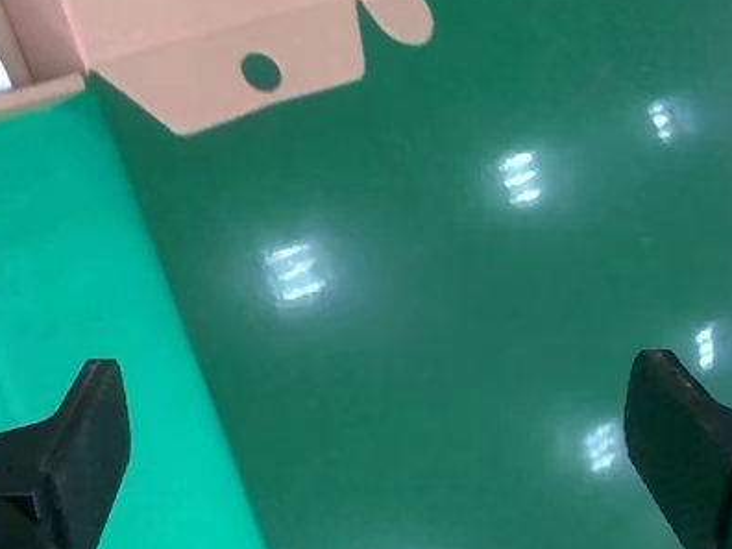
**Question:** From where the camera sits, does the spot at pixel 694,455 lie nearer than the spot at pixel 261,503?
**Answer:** Yep

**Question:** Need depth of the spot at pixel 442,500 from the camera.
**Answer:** 597 mm

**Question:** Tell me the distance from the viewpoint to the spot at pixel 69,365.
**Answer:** 414 mm

